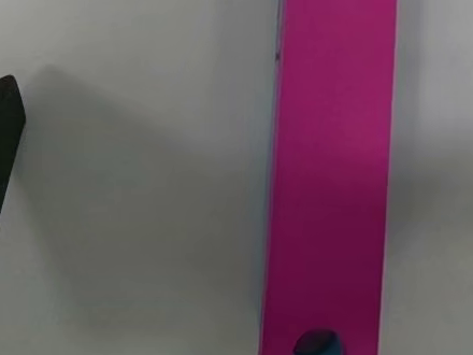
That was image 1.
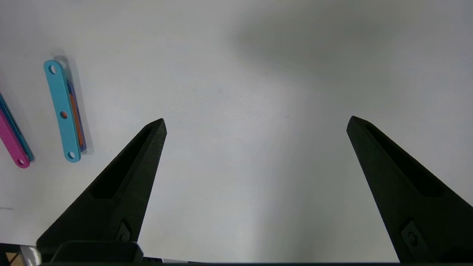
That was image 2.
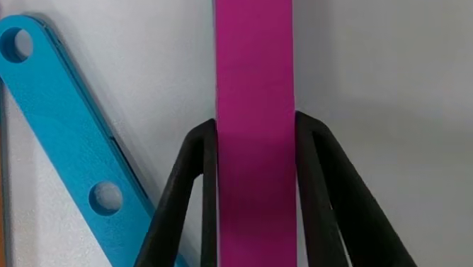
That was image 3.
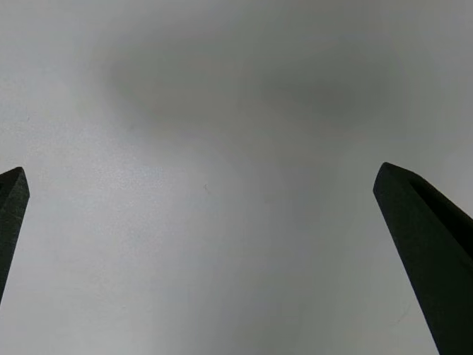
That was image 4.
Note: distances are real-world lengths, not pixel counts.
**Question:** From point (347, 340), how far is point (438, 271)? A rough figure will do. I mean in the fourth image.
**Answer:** 0.16 m

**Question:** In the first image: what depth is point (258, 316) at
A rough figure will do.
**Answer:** 0.13 m

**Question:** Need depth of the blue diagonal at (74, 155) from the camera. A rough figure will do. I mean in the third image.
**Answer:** 0.13 m

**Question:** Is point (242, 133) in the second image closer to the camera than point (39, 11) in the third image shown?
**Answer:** no

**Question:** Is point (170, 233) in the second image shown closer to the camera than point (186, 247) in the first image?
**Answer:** no

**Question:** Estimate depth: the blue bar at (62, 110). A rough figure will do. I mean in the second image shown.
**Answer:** 0.27 m

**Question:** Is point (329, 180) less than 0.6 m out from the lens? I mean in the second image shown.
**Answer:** yes

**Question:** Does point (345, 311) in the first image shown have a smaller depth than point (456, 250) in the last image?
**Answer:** no

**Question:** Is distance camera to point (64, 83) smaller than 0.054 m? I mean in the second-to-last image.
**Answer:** no

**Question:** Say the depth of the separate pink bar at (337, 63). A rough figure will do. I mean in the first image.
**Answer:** 0.12 m

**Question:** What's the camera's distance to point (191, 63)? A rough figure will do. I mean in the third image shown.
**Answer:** 0.14 m

